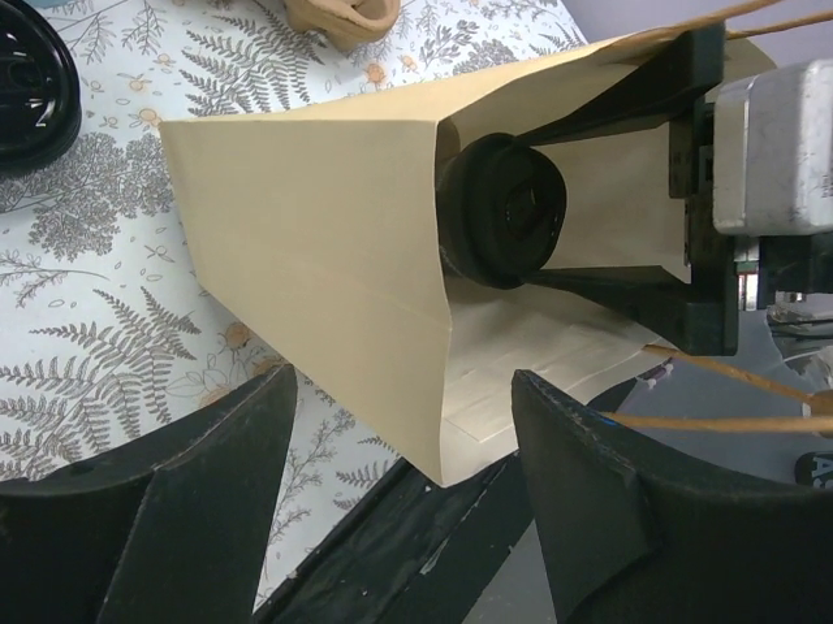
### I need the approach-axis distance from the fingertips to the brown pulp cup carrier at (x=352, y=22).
Roughly 0.364 m.

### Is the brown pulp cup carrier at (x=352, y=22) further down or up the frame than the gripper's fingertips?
Up.

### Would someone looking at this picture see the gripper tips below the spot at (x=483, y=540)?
No.

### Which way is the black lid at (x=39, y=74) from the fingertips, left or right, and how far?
Left 0.203 m.

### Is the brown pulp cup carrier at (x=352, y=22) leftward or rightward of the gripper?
Left.

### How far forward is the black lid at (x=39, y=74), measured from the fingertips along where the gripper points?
Roughly 0.199 m.

